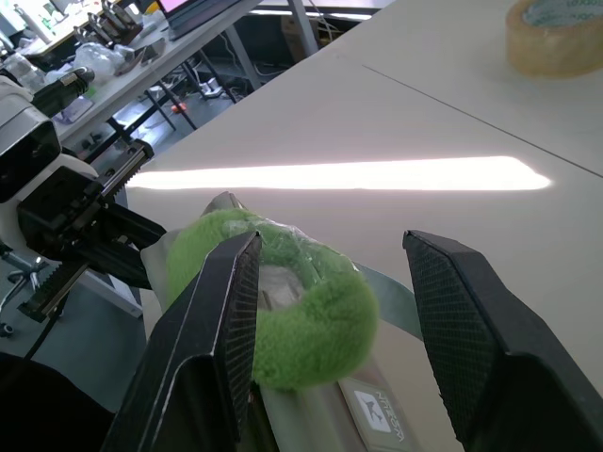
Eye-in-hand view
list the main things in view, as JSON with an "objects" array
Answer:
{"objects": ["black gripper fingers", "fuzzy green ring-shaped object", "second robot gripper", "roll of tape", "light tabletop", "laptop", "background table"]}
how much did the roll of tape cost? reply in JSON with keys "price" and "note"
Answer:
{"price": null, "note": "can't tell the price from the photo"}
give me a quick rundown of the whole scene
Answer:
Two black gripper fingers reach in over a pale table, with a fuzzy green ring-shaped item between them and another robot gripper at the left. A roll of tape sits at the top right and a bright strip of light reflects off the tabletop. Behind is another table with a laptop and assorted clutter.
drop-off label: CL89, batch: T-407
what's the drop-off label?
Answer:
CL89
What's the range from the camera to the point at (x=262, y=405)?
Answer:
Somewhere near 0.112 m.
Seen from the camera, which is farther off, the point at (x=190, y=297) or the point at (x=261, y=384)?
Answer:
The more distant is the point at (x=261, y=384).
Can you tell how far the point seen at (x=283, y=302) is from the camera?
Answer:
Estimated at 0.117 m.
